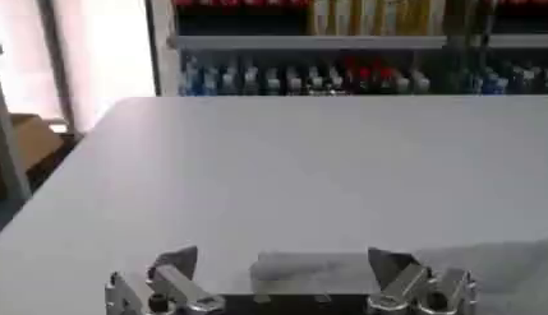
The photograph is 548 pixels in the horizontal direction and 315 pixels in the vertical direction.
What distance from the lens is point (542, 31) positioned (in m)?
1.343

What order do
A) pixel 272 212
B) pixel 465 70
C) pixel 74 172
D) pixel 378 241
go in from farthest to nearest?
pixel 465 70
pixel 74 172
pixel 272 212
pixel 378 241

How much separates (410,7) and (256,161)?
3.520ft

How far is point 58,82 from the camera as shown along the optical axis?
198.6 cm

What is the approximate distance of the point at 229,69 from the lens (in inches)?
58.21

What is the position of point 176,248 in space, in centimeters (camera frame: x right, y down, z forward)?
(-7.8, 7.2, 33.5)

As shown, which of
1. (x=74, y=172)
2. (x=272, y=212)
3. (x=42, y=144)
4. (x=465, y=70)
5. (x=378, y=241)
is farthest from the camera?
(x=42, y=144)

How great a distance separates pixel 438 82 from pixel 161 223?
130.4 cm

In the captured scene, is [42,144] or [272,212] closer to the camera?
[272,212]

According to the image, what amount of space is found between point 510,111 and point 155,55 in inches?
39.05

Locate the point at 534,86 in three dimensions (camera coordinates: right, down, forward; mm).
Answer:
(867, -239, 1425)

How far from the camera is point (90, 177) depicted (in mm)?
432

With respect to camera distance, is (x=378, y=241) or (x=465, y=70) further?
(x=465, y=70)

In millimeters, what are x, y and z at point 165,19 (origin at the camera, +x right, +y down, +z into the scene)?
(-361, -458, 1381)

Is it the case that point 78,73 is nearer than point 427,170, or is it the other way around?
point 427,170

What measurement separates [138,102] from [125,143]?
0.456ft

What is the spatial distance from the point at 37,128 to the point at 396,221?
1954 mm

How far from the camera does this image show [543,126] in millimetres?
552

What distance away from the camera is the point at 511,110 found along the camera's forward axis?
60.0cm

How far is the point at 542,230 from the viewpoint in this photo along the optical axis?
360 millimetres

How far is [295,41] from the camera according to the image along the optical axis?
1323 mm

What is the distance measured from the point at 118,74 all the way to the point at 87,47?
0.595 feet

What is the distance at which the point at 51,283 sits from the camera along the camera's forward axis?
0.977 ft
